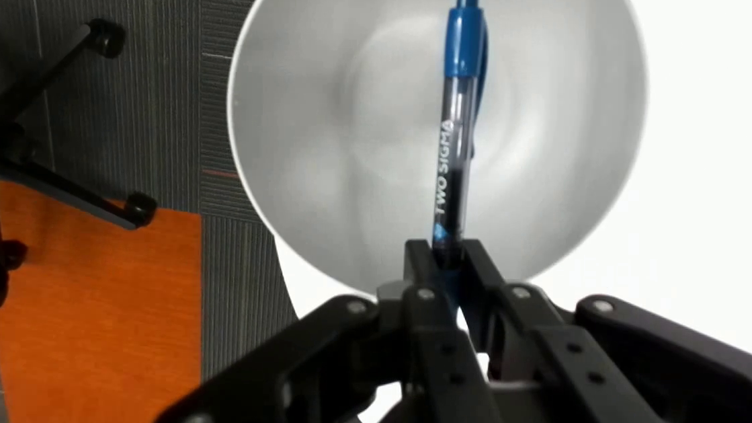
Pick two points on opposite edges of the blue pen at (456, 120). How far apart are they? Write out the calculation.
Real span ~ 1.0 cm
Opposite edges: (441, 120), (475, 122)
Apparent span = sqrt((475 - 441)**2 + (122 - 120)**2) = 34 px
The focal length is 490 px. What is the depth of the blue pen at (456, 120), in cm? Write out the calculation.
Depth = focal length * real span / apparent span = 490 * 1.0 / 34 = 14.4 cm
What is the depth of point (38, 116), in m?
1.068
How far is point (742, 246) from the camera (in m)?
0.271
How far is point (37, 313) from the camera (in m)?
1.305
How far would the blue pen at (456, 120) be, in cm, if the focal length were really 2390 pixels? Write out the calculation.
Depth = focal length * real span / apparent span = 2390 * 1.0 / 34 = 70.3 cm
